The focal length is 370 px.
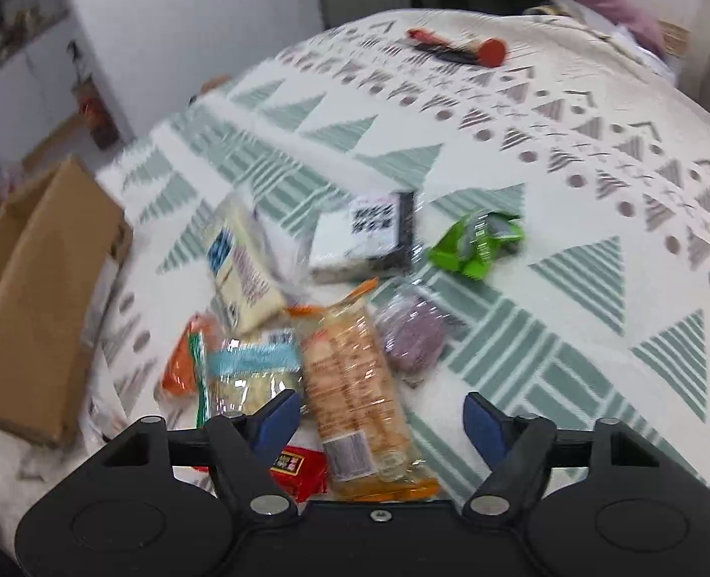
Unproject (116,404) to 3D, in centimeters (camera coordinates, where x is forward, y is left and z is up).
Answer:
(20.9, 16.4, -7.6)

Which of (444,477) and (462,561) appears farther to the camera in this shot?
(444,477)

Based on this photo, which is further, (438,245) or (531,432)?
(438,245)

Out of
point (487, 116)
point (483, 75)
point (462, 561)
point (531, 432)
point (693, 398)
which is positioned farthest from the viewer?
point (483, 75)

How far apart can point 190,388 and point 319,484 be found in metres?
0.091

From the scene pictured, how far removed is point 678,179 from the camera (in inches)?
9.25

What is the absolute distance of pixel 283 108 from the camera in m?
0.376

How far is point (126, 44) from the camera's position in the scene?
0.885 metres

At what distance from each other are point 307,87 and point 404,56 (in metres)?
0.133

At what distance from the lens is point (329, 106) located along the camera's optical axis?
0.361 meters

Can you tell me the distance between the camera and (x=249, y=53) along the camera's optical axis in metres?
1.240

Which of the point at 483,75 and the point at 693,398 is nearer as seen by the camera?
the point at 693,398

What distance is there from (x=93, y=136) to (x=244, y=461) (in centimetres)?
184.9

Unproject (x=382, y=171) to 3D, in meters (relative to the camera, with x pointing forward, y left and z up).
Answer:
(0.284, -0.021, 0.092)

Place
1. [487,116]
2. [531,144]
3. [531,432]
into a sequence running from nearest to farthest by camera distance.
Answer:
[531,432] → [531,144] → [487,116]

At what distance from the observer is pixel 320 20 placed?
132.4 centimetres

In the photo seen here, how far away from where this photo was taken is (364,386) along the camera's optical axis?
6.18 inches

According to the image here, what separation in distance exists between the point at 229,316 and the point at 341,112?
0.242 meters

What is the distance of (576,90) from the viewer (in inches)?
13.10

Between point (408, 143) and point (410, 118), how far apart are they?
45mm

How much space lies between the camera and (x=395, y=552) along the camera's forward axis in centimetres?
4.5

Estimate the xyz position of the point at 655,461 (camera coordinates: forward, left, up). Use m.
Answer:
(0.056, -0.066, -0.038)

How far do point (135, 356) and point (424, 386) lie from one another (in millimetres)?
193
